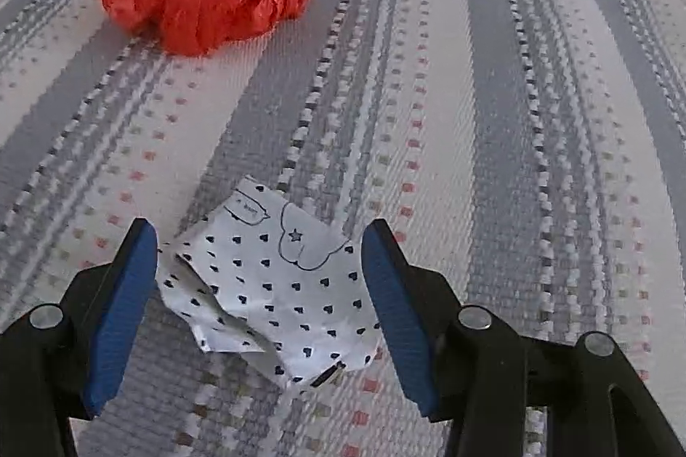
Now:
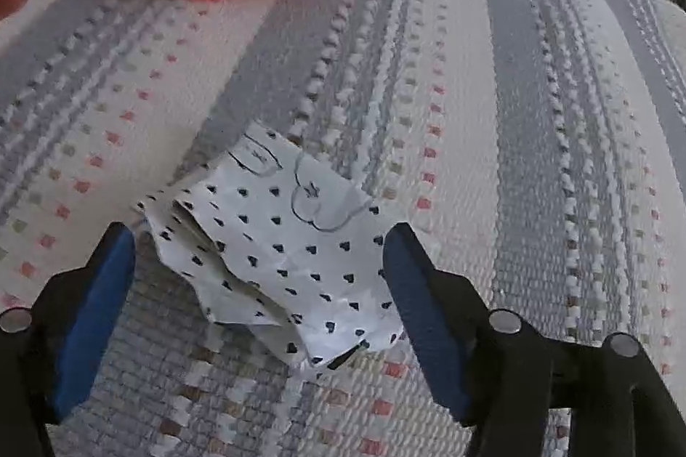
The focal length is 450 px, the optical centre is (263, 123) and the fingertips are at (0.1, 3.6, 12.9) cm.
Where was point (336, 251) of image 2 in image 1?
[317, 286]
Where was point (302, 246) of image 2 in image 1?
[287, 283]
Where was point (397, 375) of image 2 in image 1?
[373, 390]
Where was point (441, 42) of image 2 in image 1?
[421, 74]
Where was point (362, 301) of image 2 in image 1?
[339, 329]
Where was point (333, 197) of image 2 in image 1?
[314, 241]
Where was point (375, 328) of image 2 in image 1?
[349, 351]
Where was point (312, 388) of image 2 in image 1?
[299, 403]
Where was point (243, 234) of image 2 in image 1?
[235, 276]
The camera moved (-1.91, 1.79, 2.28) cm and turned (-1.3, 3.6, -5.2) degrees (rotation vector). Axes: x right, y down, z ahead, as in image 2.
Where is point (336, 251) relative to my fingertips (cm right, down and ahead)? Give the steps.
In image 1: (317, 286)
Lens distortion: small
Corrected for the turn = (317, 286) rotated by (1.3, -3.6, 5.2) degrees = (274, 277)
Shift in x = 274 - 336 = -62 px
Pixels from centre = 274 - 263 = 11 px
Depth = (focal length * move right - pixels from centre * move ahead) / shift = (450 * (-1.91) - 11 * 2.28) / (-62) = (-859.5 - 25.08) / (-62) = -884.58 / (-62) = 14.3 cm
Right of the camera ≈ 2.4 cm
Down from the camera ≈ 4.2 cm
Offset = (right, down, depth) - fingertips = (2.4, 4.2, 14.3) - (0.1, 3.6, 12.9) = (2.3, 0.6, 1.4) cm
Between the fingers? maybe
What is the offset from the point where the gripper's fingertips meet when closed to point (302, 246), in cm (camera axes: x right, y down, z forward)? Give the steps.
In image 1: (287, 283)
Lens distortion: small
Corrected for the turn = (287, 283) rotated by (1.3, -3.6, 5.2) degrees = (245, 272)
Shift in x = 245 - 302 = -57 px
Pixels from centre = 245 - 263 = -18 px
Depth = (focal length * move right - pixels from centre * move ahead) / shift = (450 * (-1.91) - (-18) * 2.28) / (-57) = (-859.5 - (-41.04)) / (-57) = -818.46 / (-57) = 14.4 cm
Right of the camera = (x - centre x) * depth / focal length = (302 - 263) * 14.4 / 450 = 1.2 cm
Down from the camera = (y - centre y) * depth / focal length = (246 - 123) * 14.4 / 450 = 3.9 cm
Offset = (right, down, depth) - fingertips = (1.2, 3.9, 14.4) - (0.1, 3.6, 12.9) = (1.1, 0.3, 1.5) cm
Between the fingers? maybe
